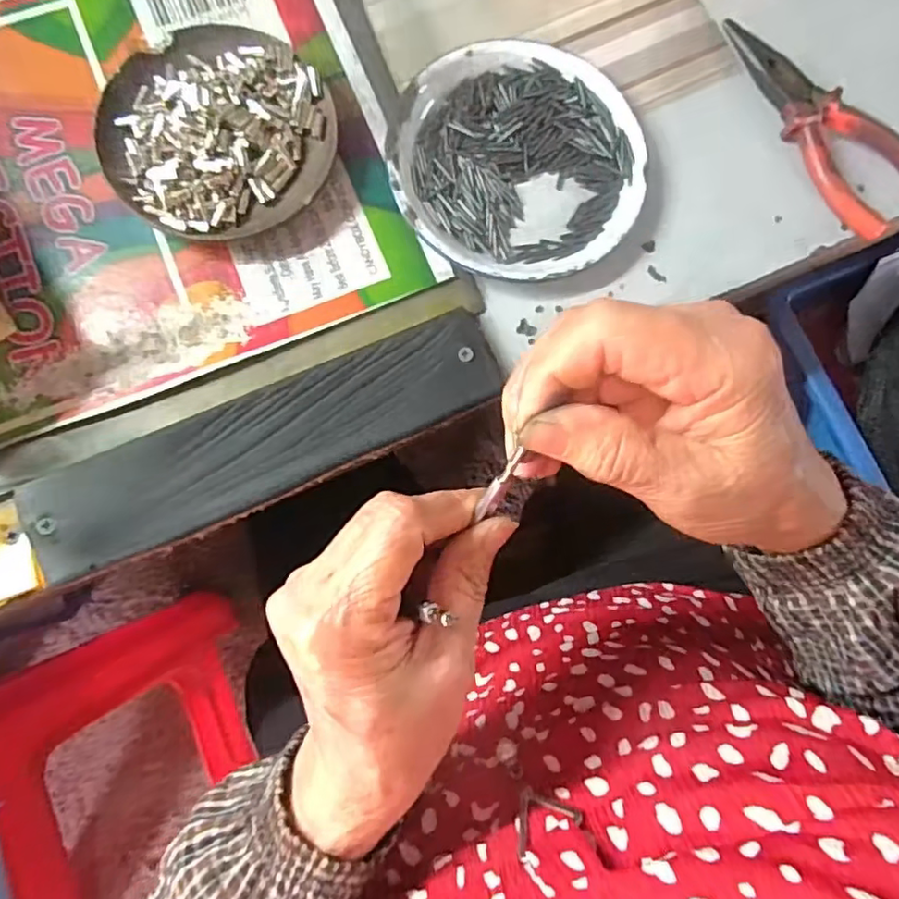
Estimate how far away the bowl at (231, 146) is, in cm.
30.9
